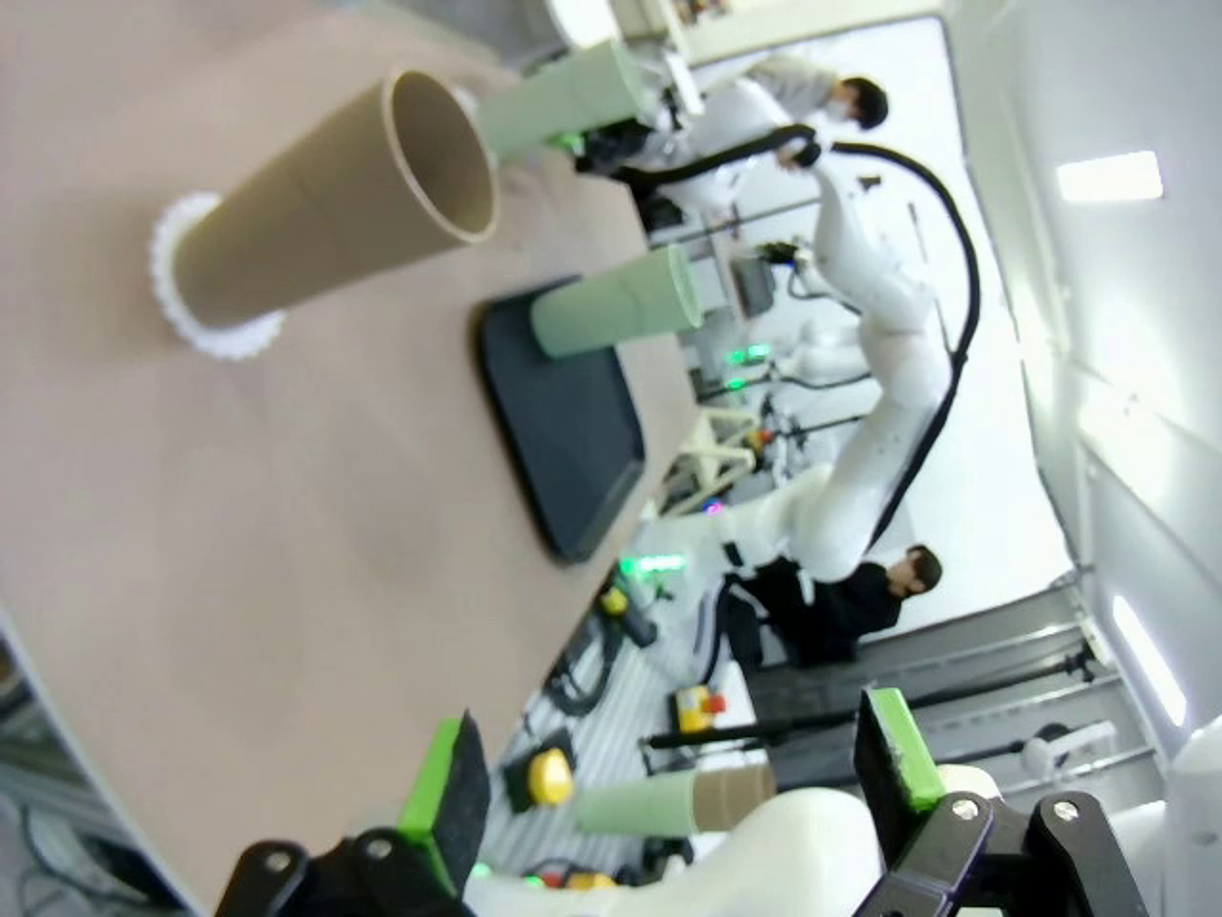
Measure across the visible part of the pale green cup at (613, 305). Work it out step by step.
Actual size ~ 7.1 cm
Endpoints: (604, 271), (623, 341)
Size in the image = sqrt((623 - 604)**2 + (341 - 271)**2) = 73 px
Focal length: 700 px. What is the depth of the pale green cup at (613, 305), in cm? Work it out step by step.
Distance = focal length * actual size / size in the image = 700 * 7.1 / 73 = 68.1 cm
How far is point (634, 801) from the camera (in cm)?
82.5
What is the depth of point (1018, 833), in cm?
8.4
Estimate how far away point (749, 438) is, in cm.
255.9
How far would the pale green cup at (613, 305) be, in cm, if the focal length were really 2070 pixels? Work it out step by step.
Distance = focal length * actual size / size in the image = 2070 * 7.1 / 73 = 201.3 cm
